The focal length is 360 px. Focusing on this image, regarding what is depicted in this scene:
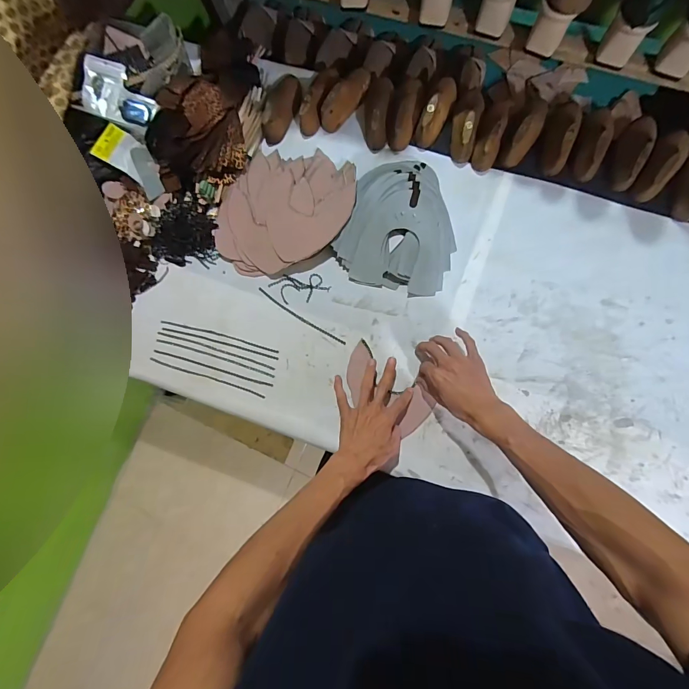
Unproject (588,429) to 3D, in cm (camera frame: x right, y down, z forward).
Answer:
(40.0, 13.9, 58.9)

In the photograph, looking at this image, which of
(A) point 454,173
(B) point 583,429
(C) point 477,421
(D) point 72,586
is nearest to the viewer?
(C) point 477,421

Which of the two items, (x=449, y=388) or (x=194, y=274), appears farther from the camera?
(x=194, y=274)

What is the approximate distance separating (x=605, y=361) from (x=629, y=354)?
38 mm

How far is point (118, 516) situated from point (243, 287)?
132.7 cm

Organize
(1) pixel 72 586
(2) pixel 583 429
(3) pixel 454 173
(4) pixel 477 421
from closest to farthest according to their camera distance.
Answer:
(4) pixel 477 421, (2) pixel 583 429, (3) pixel 454 173, (1) pixel 72 586

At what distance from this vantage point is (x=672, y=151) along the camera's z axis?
1.909ft

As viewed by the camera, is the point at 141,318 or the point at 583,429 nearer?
the point at 583,429

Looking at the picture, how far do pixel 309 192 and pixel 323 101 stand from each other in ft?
0.564

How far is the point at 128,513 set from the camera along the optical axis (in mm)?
1463

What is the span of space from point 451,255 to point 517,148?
210 millimetres

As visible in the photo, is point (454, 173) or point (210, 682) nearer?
point (210, 682)

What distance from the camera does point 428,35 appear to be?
855mm

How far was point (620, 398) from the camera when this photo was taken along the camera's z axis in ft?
1.936

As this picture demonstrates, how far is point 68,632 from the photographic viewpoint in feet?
4.645

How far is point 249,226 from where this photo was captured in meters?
0.672

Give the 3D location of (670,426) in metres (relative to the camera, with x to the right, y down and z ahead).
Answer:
(0.523, 0.132, 0.577)

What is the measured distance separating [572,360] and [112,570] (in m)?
1.806

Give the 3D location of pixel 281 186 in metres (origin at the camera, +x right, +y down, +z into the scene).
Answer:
(-0.117, -0.294, 0.670)

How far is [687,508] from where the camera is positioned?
562 mm

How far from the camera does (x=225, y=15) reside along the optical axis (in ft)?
2.786

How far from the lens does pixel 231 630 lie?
0.996ft

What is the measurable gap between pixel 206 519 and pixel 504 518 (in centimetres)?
140.9
